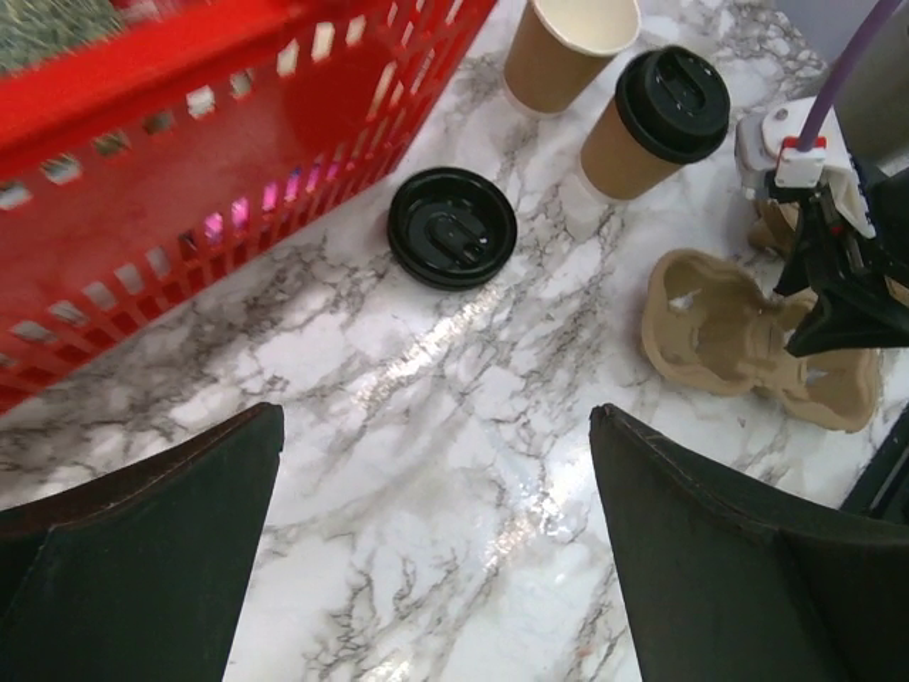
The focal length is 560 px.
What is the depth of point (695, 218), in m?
0.495
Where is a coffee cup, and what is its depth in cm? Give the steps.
Pixel: (663, 121)
Opposite edges: (610, 103), (706, 155)
Apparent span = √((706 - 610)² + (155 - 103)²) = 109 px
True span ≈ 7.7 cm
Distance = focal length × true span / apparent span = 560 × 7.7 / 109 = 39.6 cm
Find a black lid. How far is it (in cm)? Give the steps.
Pixel: (452, 223)
Opposite edges: (394, 200), (507, 257)
Apparent span = √((507 - 394)² + (257 - 200)²) = 127 px
True span ≈ 8.6 cm
Distance = focal length × true span / apparent span = 560 × 8.6 / 127 = 37.9 cm
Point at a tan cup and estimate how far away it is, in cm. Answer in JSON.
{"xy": [565, 39], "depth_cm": 38.0}
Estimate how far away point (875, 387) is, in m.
0.439
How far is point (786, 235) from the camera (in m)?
0.457
